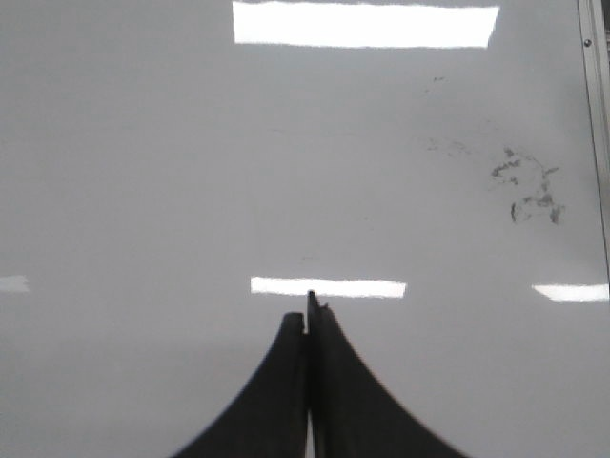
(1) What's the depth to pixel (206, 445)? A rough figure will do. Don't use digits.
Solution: six centimetres
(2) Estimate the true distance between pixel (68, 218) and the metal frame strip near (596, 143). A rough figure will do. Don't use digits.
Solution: forty centimetres
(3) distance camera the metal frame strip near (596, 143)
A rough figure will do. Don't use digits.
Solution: thirty-six centimetres
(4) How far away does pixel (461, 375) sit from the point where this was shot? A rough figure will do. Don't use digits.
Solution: thirty-three centimetres
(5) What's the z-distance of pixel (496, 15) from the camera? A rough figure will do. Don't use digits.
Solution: thirty-nine centimetres
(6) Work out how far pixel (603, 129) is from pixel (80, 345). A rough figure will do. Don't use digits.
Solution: forty-two centimetres
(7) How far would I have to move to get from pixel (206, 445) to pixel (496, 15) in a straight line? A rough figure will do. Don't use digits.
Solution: forty-one centimetres
